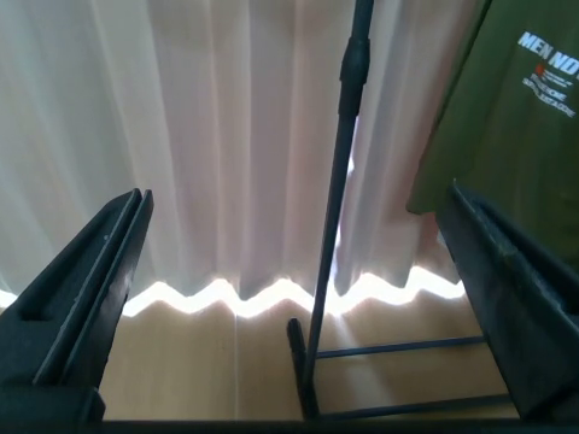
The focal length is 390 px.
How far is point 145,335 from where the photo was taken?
1066 millimetres

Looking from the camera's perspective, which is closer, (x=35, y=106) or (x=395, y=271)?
(x=35, y=106)

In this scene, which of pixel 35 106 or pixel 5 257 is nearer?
pixel 35 106

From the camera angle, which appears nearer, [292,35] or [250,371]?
[292,35]

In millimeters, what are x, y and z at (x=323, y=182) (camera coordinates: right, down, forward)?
(79, -82, 932)

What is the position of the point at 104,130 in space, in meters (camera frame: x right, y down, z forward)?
(-0.390, -0.182, 0.800)

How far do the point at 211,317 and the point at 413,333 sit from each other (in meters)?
0.57

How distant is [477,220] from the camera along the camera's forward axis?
0.444 feet

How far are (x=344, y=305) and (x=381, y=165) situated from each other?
451 mm

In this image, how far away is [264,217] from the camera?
100.1cm

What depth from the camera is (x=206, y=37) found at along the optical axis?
0.73m

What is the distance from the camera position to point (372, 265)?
1154mm

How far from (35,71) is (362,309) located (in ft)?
3.22

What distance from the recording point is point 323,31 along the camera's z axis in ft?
2.40

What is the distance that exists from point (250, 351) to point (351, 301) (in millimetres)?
330

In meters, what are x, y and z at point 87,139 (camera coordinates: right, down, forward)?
(-0.423, -0.164, 0.793)

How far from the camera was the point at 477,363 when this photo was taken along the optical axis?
105.1cm

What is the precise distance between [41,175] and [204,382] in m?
0.63

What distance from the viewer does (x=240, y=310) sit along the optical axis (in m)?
1.14

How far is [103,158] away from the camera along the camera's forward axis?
83.5cm

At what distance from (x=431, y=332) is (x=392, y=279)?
0.576 feet
